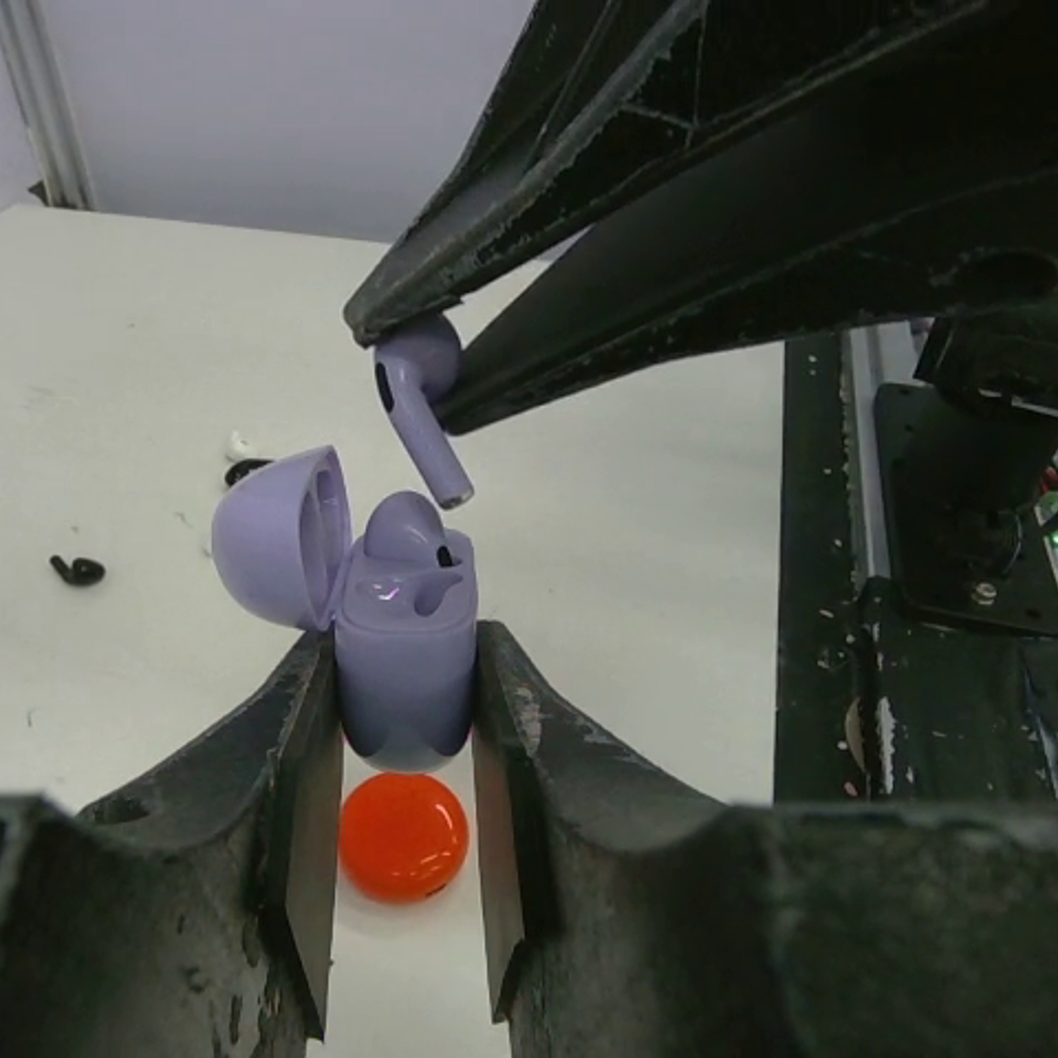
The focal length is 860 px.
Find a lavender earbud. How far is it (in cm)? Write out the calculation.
Position in the image: (415, 362)
Endpoints: (415, 324), (428, 487)
Span in the image = sqrt((428 - 415)^2 + (487 - 324)^2) = 164 px
True span ≈ 2.4 cm
Distance from the camera = focal length * true span / span in the image = 860 * 2.4 / 164 = 12.6 cm
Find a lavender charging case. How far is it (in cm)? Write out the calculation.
Position in the image: (287, 556)
Endpoints: (268, 465), (469, 716)
Span in the image = sqrt((469 - 268)^2 + (716 - 465)^2) = 322 px
True span ≈ 4.6 cm
Distance from the camera = focal length * true span / span in the image = 860 * 4.6 / 322 = 12.3 cm
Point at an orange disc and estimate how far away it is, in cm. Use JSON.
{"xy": [400, 825], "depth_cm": 30.9}
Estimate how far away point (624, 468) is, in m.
0.49
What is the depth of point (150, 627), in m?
0.41
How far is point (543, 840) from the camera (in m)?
0.07
